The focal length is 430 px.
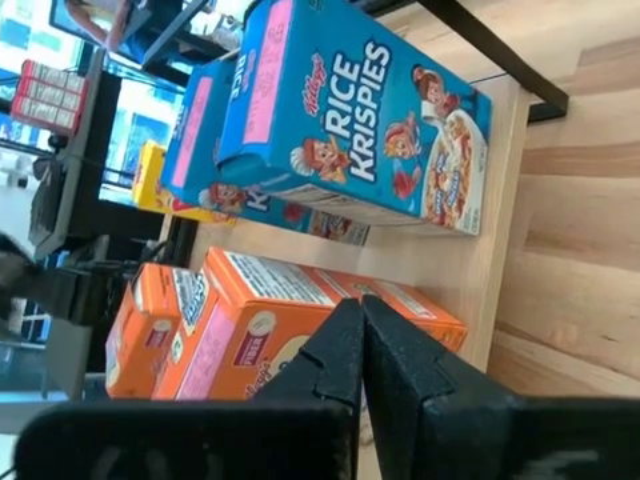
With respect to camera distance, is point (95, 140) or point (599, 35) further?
point (95, 140)

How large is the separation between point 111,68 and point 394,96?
106.2 centimetres

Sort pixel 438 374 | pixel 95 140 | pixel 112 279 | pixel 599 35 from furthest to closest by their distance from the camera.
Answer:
pixel 95 140 → pixel 112 279 → pixel 599 35 → pixel 438 374

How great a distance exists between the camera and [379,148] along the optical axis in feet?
0.57

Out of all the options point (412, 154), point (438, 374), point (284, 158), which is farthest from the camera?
point (412, 154)

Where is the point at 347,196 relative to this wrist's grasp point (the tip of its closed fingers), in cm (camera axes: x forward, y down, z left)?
(5.8, -3.6, -0.1)

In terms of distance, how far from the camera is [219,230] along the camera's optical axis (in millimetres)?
602

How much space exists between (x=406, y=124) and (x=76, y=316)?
0.57m

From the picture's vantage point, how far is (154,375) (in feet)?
0.64

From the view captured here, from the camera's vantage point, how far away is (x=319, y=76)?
0.16 metres

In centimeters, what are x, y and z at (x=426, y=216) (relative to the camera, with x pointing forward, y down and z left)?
(19.2, -1.0, -4.7)

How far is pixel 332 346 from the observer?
0.250 ft

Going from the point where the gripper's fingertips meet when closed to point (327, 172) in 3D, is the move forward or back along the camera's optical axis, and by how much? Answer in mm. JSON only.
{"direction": "forward", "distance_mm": 49}

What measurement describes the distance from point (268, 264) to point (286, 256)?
0.607 ft

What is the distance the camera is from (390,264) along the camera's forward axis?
26.3cm

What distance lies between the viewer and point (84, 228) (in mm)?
950

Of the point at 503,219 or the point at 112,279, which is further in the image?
the point at 112,279

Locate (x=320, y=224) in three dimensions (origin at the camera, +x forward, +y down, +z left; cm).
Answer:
(26.0, -0.9, 0.0)

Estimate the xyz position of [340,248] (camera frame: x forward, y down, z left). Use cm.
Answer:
(30.5, 0.6, -1.5)

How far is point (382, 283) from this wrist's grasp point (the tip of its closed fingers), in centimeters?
11.4

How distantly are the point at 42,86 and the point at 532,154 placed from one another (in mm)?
1054

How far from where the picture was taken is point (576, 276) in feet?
0.72

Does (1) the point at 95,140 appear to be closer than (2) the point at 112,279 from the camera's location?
No

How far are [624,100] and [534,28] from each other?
0.266ft

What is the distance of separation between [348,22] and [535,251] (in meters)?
0.16

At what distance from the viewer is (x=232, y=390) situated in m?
0.15

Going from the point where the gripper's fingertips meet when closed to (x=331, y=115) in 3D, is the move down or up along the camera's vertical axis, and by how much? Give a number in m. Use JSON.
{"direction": "up", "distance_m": 0.065}
